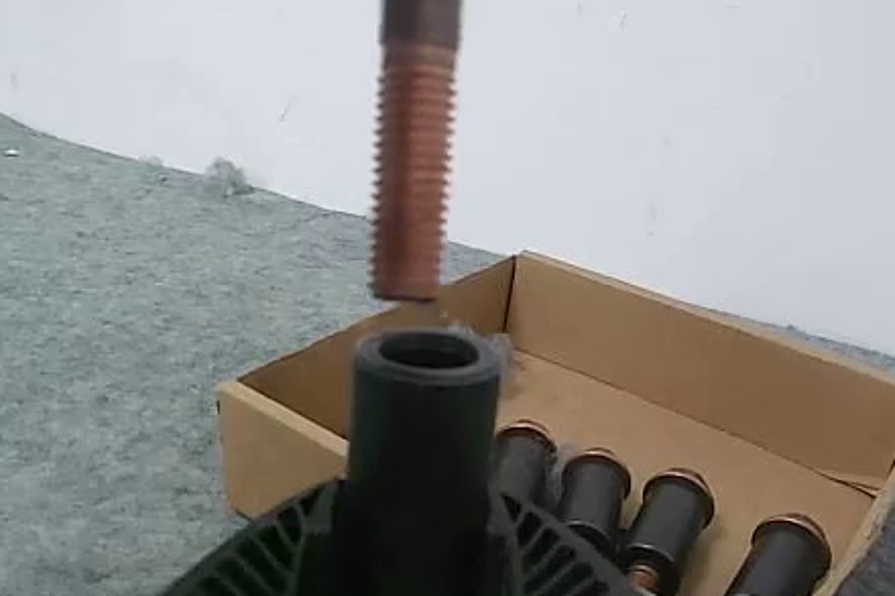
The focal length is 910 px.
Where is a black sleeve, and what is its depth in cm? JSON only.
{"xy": [428, 462], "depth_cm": 11.0}
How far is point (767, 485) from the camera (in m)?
0.303
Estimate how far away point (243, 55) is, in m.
0.523
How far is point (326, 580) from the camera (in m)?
0.113
